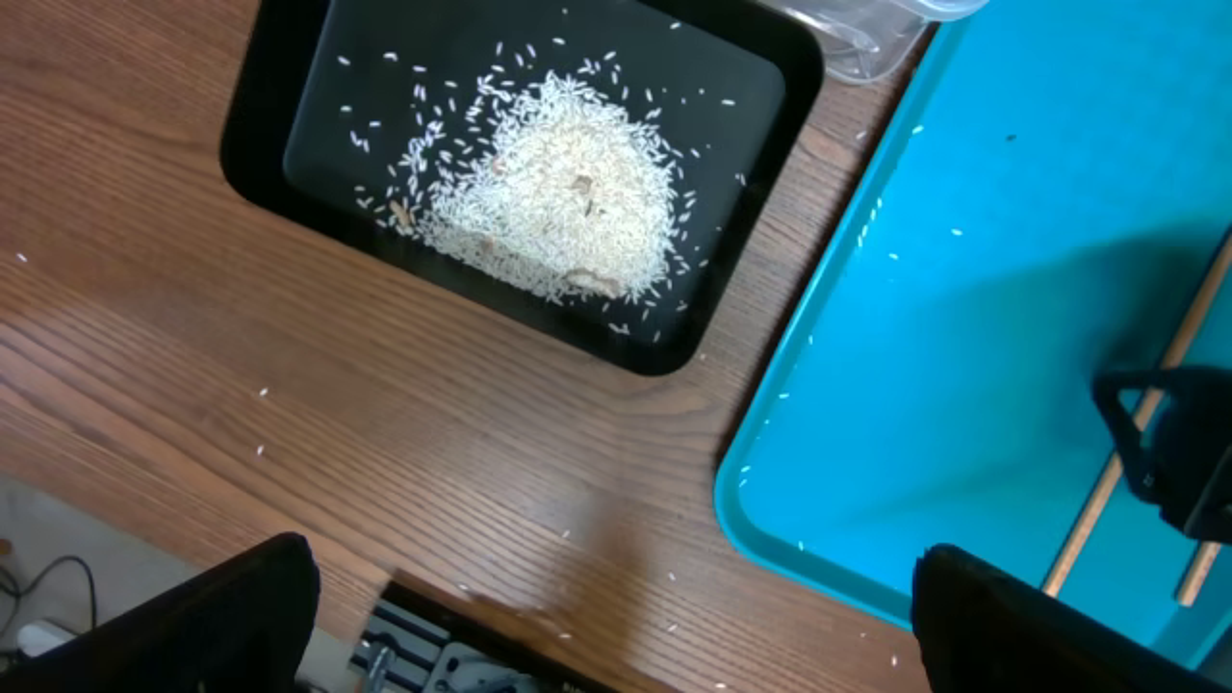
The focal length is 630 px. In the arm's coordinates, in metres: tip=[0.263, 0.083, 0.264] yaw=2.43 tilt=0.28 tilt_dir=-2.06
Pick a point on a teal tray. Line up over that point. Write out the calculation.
Teal tray: at (1032, 228)
Where the gripper would land: (646, 325)
Error right in the picture: about 0.205 m
Error up in the picture: about 0.058 m
Picture right, in the arm's axes = (cos(yaw), sin(yaw)) = (cos(2.43), sin(2.43)) = (-0.757, 0.653)
Picture up, in the arm's axes = (-sin(yaw), cos(yaw)) = (-0.653, -0.757)
Move = error right * picture right + error up * picture up = 0.205 * (-0.757, 0.653) + 0.058 * (-0.653, -0.757) = (-0.193, 0.090) m
Goal = tip + move = (0.263, 0.083) + (-0.193, 0.090) = (0.070, 0.173) m
Distance to move = sqrt((-0.193)^2 + 0.090^2) = 0.213 m
Lined up to begin with (within 0.02 m)? 0.213 >= 0.02, so no
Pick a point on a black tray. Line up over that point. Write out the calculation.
Black tray: at (297, 170)
Where the gripper would land: (646, 325)
Error right in the picture: about -0.201 m
Error up in the picture: about 0.085 m
Picture right, in the arm's axes = (cos(yaw), sin(yaw)) = (cos(2.43), sin(2.43)) = (-0.757, 0.653)
Picture up, in the arm's axes = (-sin(yaw), cos(yaw)) = (-0.653, -0.757)
Move = error right * picture right + error up * picture up = -0.201 * (-0.757, 0.653) + 0.085 * (-0.653, -0.757) = (0.097, -0.196) m
Goal = tip + move = (0.263, 0.083) + (0.097, -0.196) = (0.360, -0.113) m
Distance to move = sqrt(0.097^2 + (-0.196)^2) = 0.219 m
Lined up to begin with (within 0.02 m)? 0.219 >= 0.02, so no
